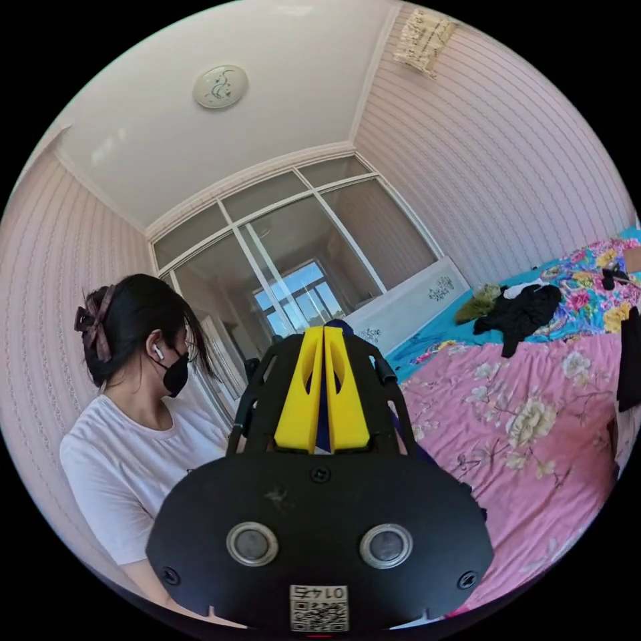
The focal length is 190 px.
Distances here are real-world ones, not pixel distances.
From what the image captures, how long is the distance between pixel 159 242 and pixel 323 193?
1868 millimetres

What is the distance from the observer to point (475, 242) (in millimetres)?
1313

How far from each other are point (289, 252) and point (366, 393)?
70.55 inches

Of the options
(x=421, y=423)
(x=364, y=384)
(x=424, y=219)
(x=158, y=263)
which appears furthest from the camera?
(x=424, y=219)

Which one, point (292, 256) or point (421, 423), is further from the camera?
point (292, 256)

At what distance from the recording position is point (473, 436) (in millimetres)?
388

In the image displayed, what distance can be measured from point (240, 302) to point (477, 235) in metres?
2.315

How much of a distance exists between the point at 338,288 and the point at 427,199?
137.4cm

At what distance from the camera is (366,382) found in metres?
0.079

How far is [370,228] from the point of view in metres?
1.807

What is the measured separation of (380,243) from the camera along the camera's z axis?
1.796 metres

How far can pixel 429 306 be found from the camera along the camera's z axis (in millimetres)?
1546

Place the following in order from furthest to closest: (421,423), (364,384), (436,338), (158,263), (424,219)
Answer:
(424,219)
(158,263)
(436,338)
(421,423)
(364,384)

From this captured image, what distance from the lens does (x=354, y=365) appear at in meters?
0.088

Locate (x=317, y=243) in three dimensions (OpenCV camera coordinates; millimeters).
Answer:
(-8, -816, 1730)

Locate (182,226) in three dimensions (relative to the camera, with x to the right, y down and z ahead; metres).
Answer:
(-1.421, -1.050, 1.498)

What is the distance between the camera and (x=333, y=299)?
172.6 centimetres

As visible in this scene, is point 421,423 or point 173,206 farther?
point 173,206

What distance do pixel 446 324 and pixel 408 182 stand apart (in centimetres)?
158.1

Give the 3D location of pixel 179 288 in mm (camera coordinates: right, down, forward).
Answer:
(-1335, -368, 1496)

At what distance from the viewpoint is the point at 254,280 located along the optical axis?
1.629m

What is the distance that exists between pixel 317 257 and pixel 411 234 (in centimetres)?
114.9

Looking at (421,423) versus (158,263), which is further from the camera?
(158,263)
